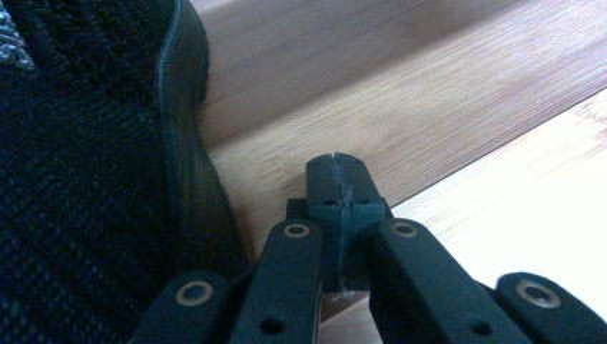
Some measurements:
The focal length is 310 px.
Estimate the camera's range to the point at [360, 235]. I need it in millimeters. The depth is 79 mm.
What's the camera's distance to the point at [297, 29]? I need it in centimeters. The depth is 16.4 cm.
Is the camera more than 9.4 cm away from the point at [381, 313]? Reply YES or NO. NO
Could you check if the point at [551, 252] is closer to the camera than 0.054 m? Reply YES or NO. NO
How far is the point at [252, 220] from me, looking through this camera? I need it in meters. Maybe 0.112 m.
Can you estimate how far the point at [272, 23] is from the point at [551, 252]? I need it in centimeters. Straight line: 16.0 cm.
